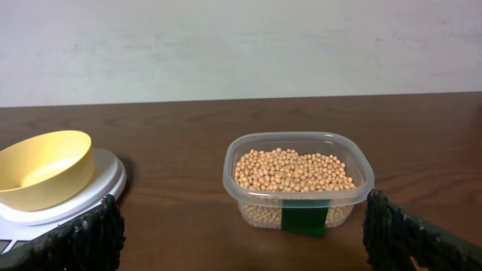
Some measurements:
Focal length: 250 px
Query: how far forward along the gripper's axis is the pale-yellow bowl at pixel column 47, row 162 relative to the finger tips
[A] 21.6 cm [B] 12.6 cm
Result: A
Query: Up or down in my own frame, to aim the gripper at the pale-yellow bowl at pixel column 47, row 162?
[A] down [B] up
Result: A
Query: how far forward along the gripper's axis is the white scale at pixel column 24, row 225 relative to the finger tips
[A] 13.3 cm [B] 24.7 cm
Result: A
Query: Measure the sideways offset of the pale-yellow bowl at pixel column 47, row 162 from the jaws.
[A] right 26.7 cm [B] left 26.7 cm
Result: B
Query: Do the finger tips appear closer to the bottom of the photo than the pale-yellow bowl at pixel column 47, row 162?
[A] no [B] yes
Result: B
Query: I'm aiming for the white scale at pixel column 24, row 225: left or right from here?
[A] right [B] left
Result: B
